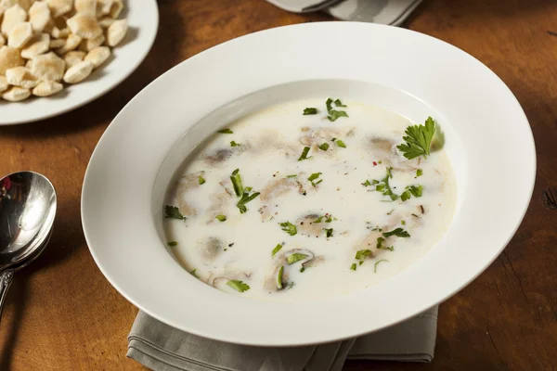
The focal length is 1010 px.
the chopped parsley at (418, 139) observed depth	62cm
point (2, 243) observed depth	62cm
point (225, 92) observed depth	66cm
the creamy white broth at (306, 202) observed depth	60cm
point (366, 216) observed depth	59cm
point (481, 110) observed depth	60cm
